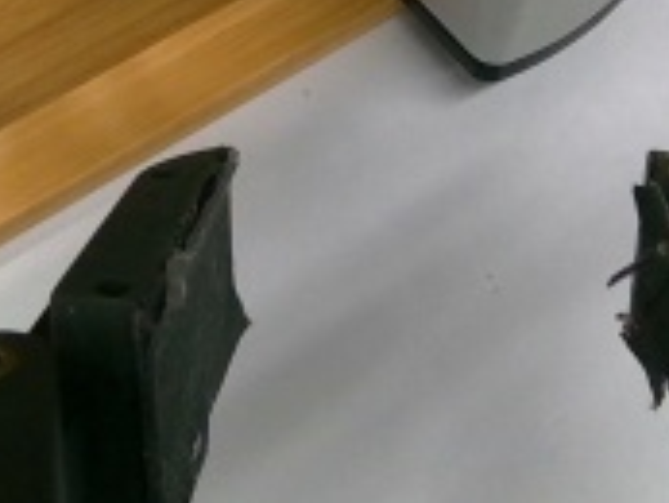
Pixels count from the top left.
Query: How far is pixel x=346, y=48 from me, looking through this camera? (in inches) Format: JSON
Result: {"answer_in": 8.0}
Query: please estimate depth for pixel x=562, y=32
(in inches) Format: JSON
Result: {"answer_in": 7.2}
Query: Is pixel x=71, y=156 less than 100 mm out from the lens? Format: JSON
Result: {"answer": false}
